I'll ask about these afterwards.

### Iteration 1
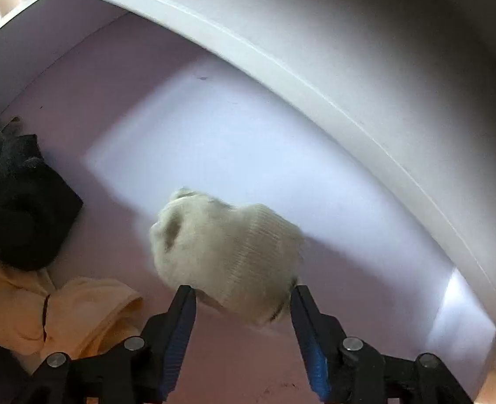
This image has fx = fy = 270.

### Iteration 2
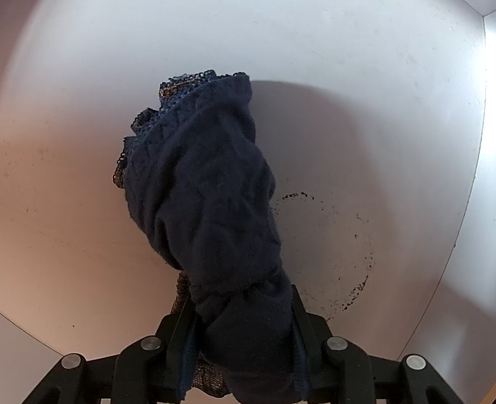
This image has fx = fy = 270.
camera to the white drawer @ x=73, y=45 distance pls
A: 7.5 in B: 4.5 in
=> B
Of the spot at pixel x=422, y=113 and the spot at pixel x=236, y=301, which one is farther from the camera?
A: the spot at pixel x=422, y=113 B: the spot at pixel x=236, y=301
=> A
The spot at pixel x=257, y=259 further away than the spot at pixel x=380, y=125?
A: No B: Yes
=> A
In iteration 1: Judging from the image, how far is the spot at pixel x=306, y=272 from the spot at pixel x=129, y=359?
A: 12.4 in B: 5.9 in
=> B
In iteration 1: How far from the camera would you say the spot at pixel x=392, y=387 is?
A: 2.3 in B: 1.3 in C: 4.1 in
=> A
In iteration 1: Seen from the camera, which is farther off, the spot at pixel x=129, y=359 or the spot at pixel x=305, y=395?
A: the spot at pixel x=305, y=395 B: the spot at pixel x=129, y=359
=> A
